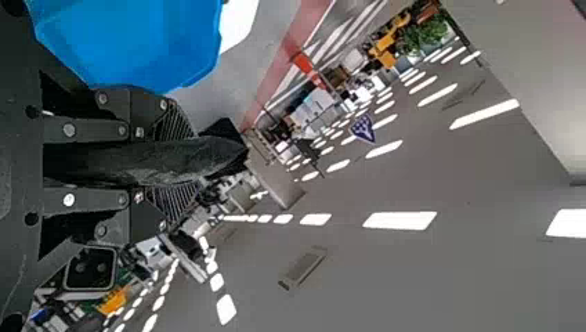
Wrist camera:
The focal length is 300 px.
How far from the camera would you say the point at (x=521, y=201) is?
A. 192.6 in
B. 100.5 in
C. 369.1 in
B
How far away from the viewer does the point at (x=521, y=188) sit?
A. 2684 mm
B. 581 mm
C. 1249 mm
A
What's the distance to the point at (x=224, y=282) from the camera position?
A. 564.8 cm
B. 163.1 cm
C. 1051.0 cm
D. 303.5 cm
A
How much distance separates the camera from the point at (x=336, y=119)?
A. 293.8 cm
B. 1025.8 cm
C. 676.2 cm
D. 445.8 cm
B
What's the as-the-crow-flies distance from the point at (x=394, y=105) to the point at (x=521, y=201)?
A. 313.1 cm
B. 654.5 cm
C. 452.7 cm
B
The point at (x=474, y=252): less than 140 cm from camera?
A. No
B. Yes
A
